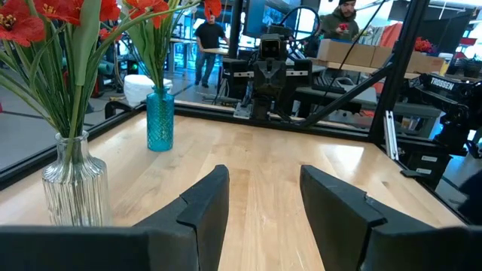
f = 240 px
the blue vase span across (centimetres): 5.2
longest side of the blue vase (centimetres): 12.2
